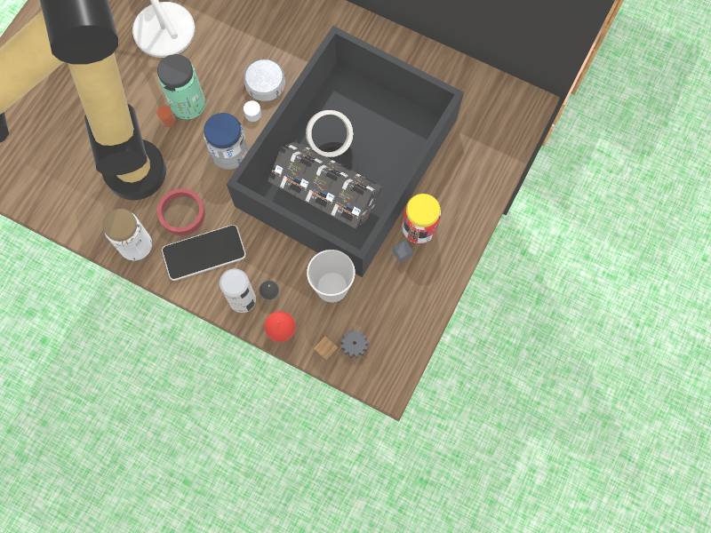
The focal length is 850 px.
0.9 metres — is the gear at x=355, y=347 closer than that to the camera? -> no
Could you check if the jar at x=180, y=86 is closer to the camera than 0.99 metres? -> no
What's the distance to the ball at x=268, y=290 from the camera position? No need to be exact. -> 1.6 metres
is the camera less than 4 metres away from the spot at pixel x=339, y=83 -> yes
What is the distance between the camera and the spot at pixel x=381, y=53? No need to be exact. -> 1.7 metres
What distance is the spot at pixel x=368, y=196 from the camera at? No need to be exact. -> 1.6 metres
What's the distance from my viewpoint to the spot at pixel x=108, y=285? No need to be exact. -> 2.4 metres
